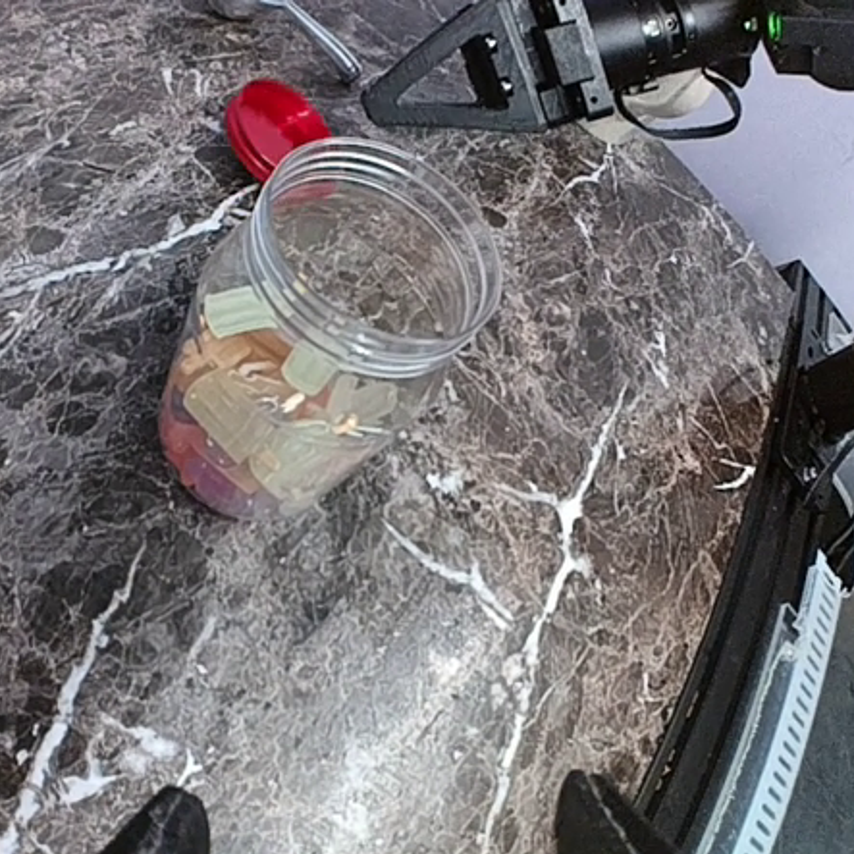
<question>Which vertical rule-of-thirds line is the red lid nearer to: left or right?</question>
<answer>left</answer>
<question>To get the red lid out of the picture by the longest sideways route, do I slide it left or right?</question>
<answer>right</answer>
